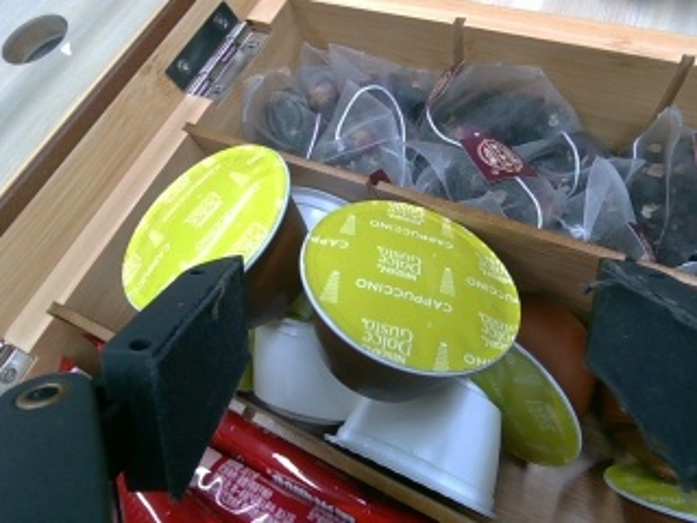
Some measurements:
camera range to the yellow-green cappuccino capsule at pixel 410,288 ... 105 millimeters
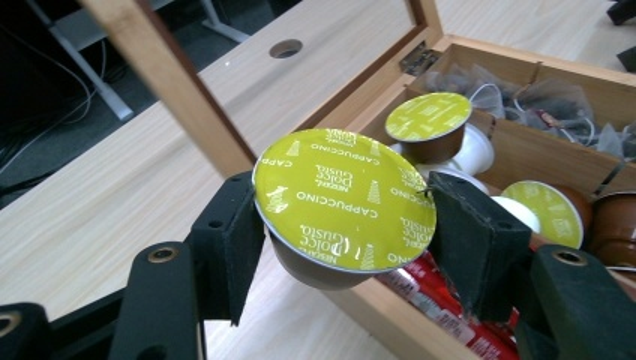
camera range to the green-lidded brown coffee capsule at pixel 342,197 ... 80 millimeters
